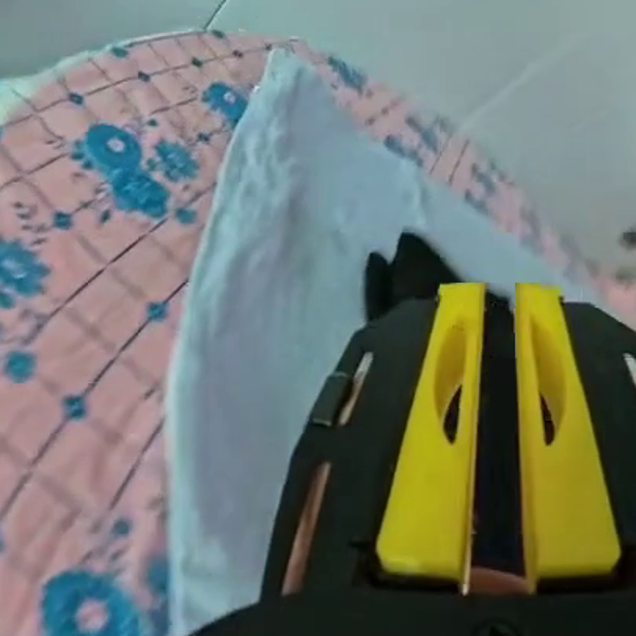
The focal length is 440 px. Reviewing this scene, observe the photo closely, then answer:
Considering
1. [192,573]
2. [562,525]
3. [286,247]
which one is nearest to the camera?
[562,525]

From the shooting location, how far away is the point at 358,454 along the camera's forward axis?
7.9 centimetres

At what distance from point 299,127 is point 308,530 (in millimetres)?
489

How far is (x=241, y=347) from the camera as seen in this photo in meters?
0.318

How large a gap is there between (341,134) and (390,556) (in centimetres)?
58.2

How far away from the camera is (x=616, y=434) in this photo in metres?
0.065

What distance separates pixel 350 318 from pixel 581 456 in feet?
1.160

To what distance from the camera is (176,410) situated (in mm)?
250

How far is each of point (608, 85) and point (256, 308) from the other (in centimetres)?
109.7

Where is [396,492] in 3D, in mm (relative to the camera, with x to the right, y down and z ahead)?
(12, 29, 71)

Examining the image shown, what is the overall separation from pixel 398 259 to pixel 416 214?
0.191 m

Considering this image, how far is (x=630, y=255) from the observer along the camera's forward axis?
1.710 meters

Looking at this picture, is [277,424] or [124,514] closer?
[124,514]

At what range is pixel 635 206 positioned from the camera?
4.471 feet

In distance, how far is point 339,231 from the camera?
18.66 inches

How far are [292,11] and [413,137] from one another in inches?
13.03

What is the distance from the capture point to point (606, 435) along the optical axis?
66mm

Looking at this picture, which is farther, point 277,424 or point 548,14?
point 548,14

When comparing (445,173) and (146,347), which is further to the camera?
(445,173)

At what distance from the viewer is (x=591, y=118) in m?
0.972

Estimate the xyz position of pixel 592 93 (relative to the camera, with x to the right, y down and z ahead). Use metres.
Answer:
(0.666, -0.595, 0.895)

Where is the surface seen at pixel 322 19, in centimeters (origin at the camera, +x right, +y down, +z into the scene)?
(-3.3, -54.3, 73.2)

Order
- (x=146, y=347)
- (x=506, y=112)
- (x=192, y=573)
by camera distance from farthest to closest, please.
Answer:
(x=506, y=112) > (x=146, y=347) > (x=192, y=573)
